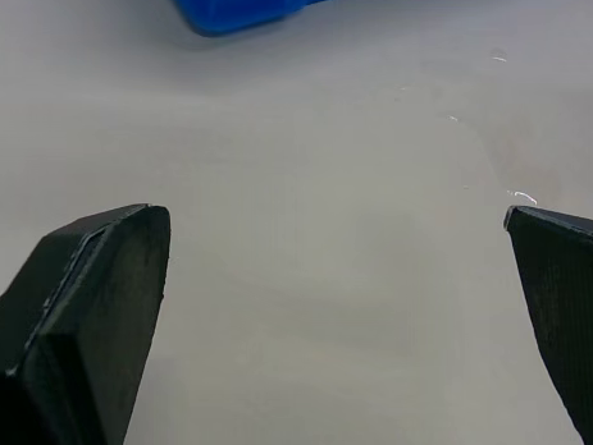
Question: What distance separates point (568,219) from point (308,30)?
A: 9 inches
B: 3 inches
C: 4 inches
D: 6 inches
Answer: D

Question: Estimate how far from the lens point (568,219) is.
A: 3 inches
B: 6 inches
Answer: A

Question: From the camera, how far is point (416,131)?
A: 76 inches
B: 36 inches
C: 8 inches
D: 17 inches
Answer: C

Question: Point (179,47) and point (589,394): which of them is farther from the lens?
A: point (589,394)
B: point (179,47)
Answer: B

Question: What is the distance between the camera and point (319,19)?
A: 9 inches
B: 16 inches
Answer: A

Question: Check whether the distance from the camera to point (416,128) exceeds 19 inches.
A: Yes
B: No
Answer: B

